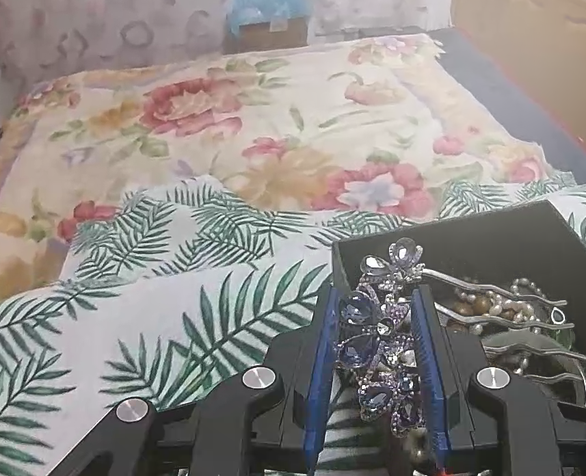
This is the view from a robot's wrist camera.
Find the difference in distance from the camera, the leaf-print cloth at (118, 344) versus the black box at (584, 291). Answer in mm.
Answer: 50 millimetres.
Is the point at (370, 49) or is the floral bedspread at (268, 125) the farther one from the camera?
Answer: The point at (370, 49).
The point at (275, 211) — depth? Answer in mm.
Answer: 705 millimetres.
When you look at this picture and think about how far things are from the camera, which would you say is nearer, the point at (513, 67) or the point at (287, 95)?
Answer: The point at (287, 95).
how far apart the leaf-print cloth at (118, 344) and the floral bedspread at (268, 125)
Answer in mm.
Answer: 759 millimetres.
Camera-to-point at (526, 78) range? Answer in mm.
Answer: 1498 millimetres.
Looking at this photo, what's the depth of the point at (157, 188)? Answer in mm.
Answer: 627 millimetres.
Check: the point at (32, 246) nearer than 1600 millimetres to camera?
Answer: Yes.
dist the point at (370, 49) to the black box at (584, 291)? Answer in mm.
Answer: 1182 millimetres.
